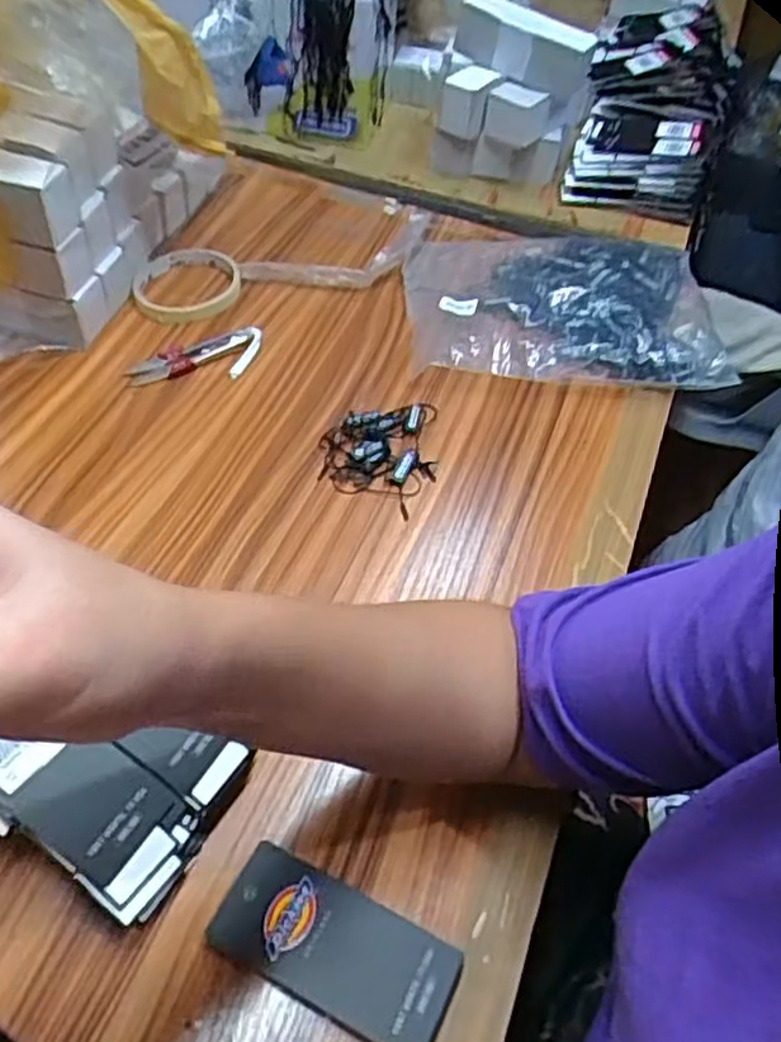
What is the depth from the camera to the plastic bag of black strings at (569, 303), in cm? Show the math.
Edges: (406, 299), (709, 317)
True size across the line of sight ~ 25.3 cm
Size in the image = sqrt((709 - 406)**2 + (317 - 299)**2) = 304 px
Focal length ~ 810 px
Distance from the camera = focal length * true size / size in the image = 810 * 25.3 / 304 = 67.4 cm
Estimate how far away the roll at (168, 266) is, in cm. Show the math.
Edges: (132, 297), (241, 275)
True size across the line of sight ~ 9.1 cm
Size in the image = sqrt((241 - 132)**2 + (297 - 275)**2) = 111 px
Distance from the camera = focal length * true size / size in the image = 810 * 9.1 / 111 = 66.4 cm
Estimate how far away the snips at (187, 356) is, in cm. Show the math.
Edges: (130, 384), (262, 342)
True size across the line of sight ~ 10.5 cm
Size in the image = sqrt((262 - 130)**2 + (384 - 342)**2) = 139 px
Distance from the camera = focal length * true size / size in the image = 810 * 10.5 / 139 = 61.2 cm
